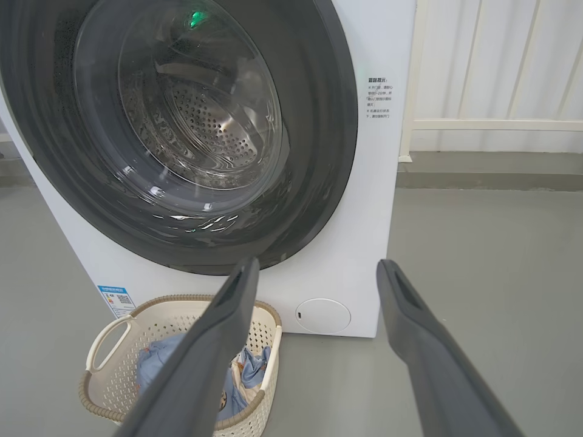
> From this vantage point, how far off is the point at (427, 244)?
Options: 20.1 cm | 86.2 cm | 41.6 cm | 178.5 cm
86.2 cm
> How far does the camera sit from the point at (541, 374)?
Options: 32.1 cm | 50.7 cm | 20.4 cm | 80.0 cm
50.7 cm
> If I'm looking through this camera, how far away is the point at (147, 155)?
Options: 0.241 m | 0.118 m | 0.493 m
0.493 m
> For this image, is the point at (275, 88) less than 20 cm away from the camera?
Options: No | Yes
No
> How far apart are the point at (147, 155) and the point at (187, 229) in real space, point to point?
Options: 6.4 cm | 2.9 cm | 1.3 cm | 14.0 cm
14.0 cm
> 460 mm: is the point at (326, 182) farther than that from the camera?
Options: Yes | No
No
